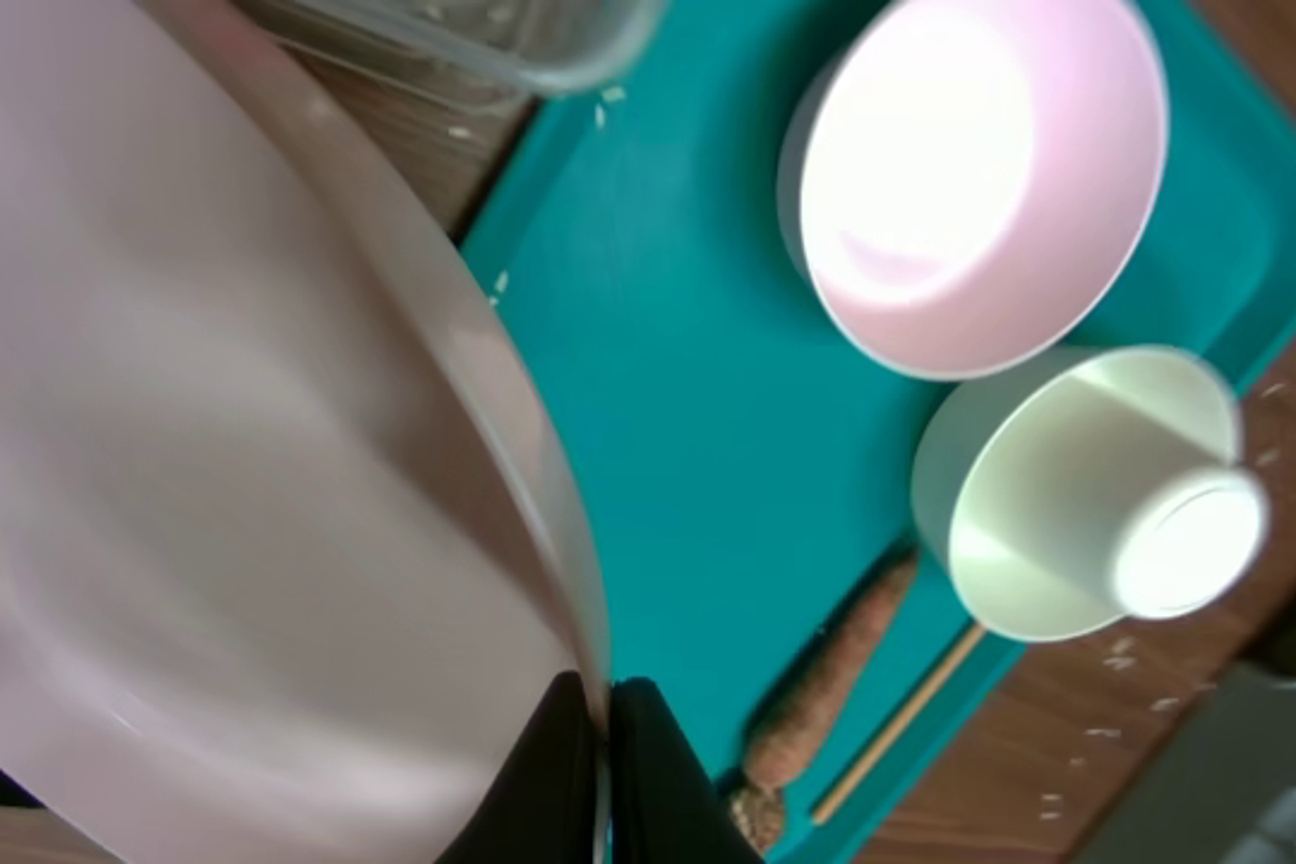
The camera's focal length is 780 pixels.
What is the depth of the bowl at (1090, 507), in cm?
27.7
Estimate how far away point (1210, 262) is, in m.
0.313
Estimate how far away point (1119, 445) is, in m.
0.255
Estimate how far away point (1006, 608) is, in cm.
29.5
